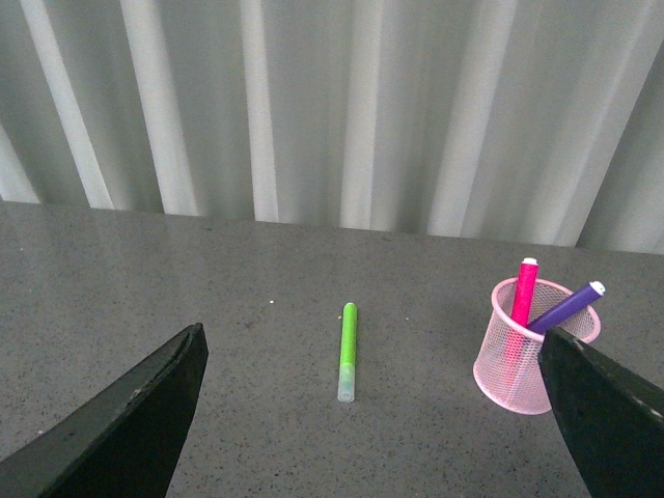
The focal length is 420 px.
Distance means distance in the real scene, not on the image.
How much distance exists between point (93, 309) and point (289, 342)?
24.0 centimetres

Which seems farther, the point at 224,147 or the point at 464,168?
the point at 224,147

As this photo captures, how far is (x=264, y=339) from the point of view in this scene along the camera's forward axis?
17.91 inches

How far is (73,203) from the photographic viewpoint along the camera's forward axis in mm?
750

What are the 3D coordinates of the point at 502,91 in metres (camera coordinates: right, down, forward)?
(0.227, -0.217, 0.546)

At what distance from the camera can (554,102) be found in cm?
58.0

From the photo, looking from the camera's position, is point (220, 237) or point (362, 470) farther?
point (220, 237)

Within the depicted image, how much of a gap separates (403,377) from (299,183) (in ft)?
1.202

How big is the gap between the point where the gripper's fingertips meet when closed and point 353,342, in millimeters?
349

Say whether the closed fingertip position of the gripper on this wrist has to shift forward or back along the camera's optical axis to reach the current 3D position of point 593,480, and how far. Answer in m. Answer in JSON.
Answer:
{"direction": "back", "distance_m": 0.019}

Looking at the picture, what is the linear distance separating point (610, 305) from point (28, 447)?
0.632 meters

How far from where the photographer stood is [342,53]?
56.5cm

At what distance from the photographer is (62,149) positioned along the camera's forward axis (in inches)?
27.02

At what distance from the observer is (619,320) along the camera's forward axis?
1.688ft

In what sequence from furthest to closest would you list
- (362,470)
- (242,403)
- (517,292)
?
(242,403) > (517,292) > (362,470)

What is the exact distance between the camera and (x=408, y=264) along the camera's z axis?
0.599 metres

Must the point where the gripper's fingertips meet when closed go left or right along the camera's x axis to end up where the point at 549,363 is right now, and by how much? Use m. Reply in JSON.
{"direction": "right", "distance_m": 0.042}

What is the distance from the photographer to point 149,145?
65.2 centimetres

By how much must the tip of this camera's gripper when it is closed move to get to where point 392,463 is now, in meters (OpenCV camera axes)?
(0.041, 0.150, 0.237)

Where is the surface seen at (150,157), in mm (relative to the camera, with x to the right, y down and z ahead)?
(-298, -162, 678)

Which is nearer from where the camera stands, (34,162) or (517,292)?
(517,292)

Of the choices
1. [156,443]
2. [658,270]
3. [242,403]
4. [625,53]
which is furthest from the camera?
[658,270]

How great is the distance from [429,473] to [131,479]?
317mm

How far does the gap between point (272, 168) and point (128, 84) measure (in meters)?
0.253

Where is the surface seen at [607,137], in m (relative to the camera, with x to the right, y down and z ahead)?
(0.381, -0.163, 0.565)

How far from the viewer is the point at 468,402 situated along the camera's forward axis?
0.394m

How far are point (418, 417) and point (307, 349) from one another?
0.134m
